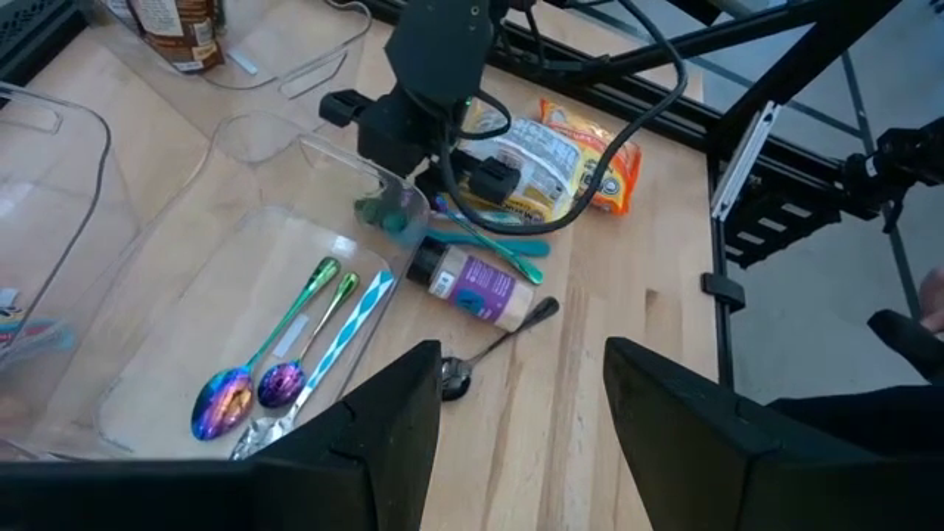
[INFO] the purple-labelled bottle seen at x=472, y=283 distance (gripper tips): 0.306 m.
